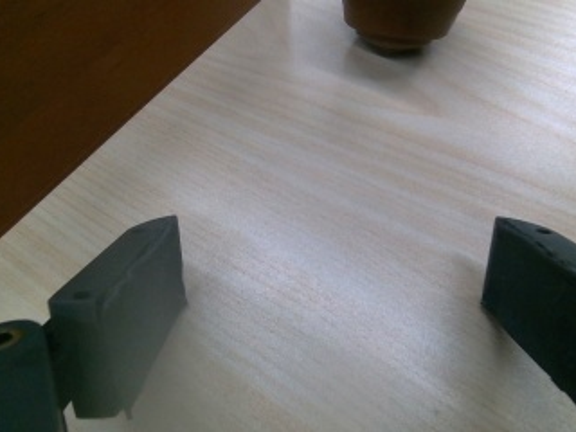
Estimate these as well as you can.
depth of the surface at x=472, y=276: 10.5 cm.
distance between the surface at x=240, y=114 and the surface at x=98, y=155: 4.7 cm.
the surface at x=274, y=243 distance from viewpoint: 11.1 cm.
